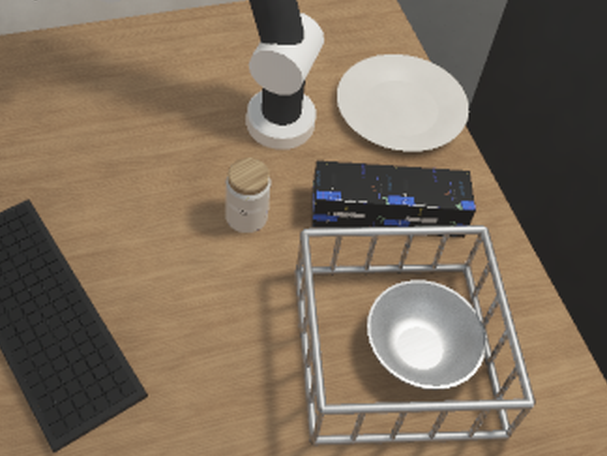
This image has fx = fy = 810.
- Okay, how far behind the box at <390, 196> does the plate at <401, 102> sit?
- 20 centimeters.
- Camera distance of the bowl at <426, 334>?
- 113 centimeters.
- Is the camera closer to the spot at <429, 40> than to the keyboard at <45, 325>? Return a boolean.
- False
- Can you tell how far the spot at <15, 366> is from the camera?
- 104 centimeters.
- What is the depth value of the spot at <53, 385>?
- 102 centimeters.
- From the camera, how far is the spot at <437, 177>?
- 119 centimeters.
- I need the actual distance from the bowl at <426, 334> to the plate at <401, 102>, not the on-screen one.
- 43 centimeters.
